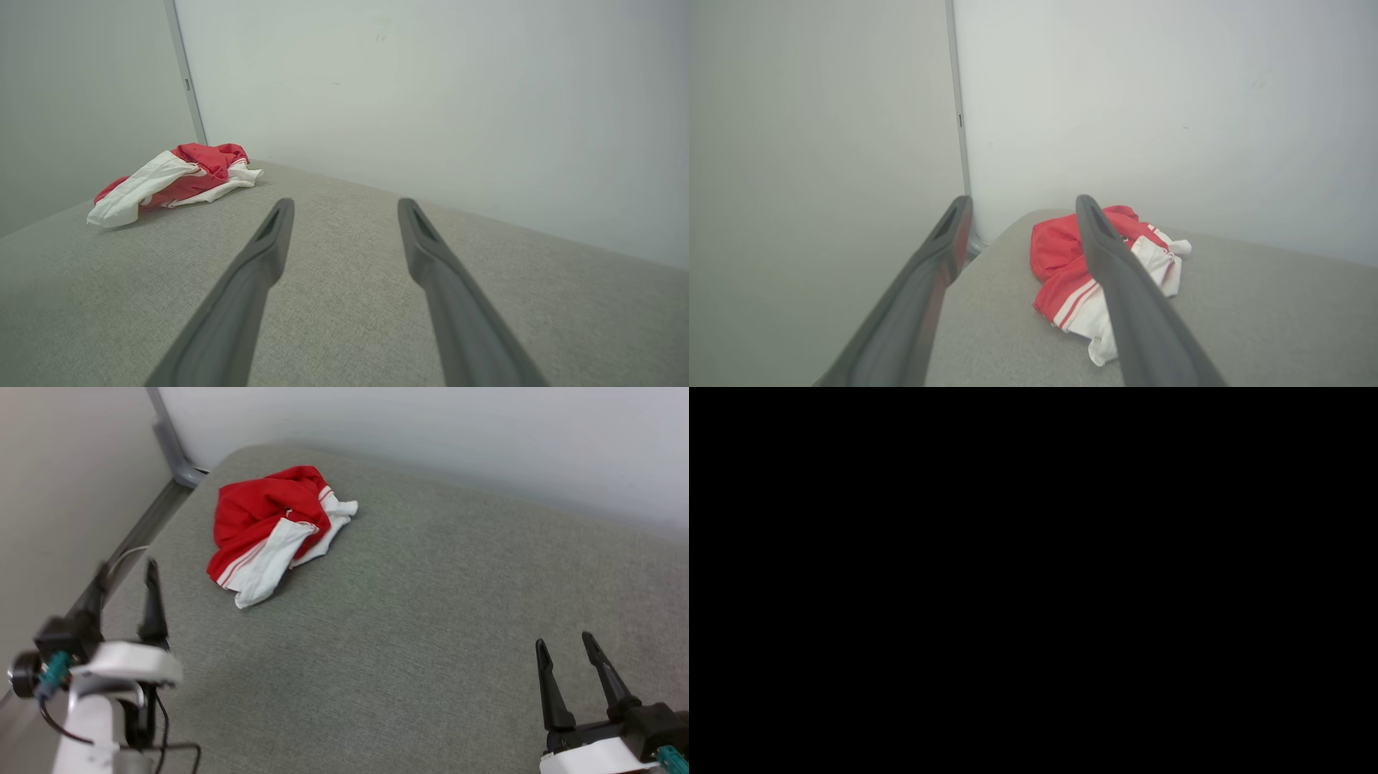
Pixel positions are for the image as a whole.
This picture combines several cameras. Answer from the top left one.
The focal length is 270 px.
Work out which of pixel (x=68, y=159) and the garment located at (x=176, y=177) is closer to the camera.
garment located at (x=176, y=177)
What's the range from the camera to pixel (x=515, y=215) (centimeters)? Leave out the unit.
51.9
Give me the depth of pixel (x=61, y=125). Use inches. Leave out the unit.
27.1
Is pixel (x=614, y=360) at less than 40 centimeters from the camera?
Yes.
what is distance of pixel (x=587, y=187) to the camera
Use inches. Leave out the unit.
17.3
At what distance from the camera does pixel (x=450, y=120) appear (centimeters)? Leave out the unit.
52.1
